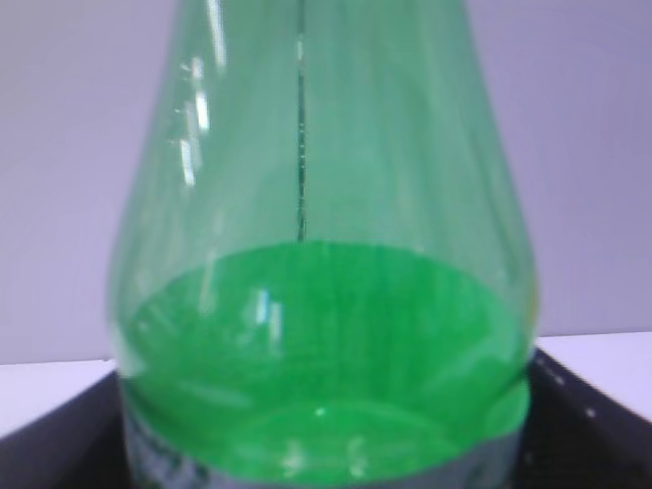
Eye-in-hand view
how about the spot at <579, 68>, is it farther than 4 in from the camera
yes
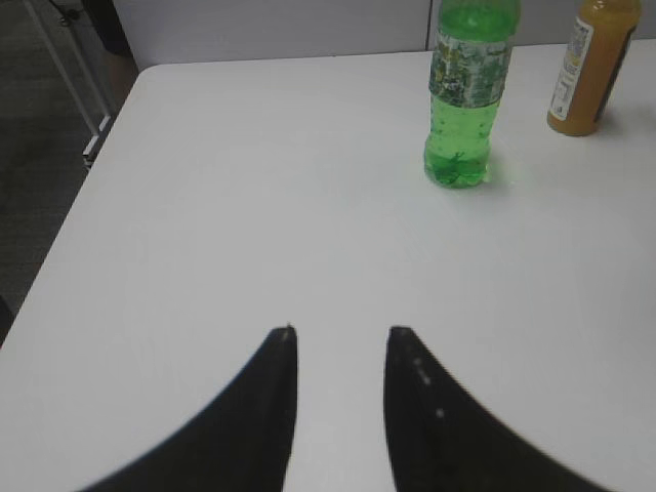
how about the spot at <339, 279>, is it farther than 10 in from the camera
yes
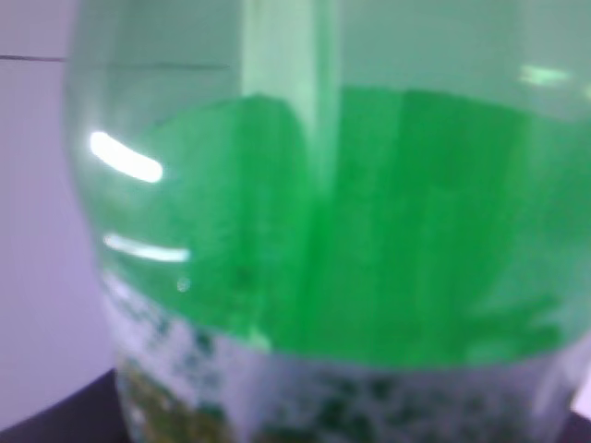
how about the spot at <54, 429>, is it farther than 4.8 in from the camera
no
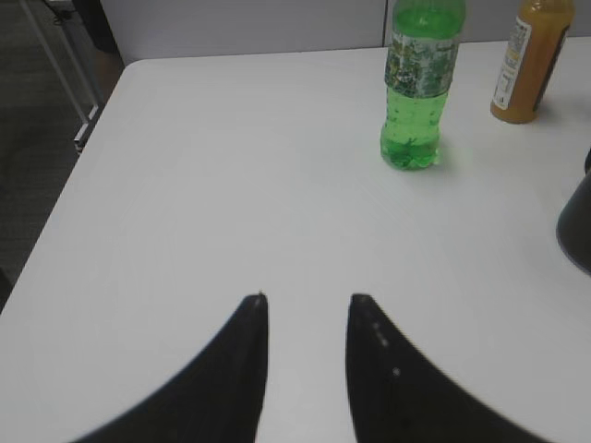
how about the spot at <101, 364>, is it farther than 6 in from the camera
yes
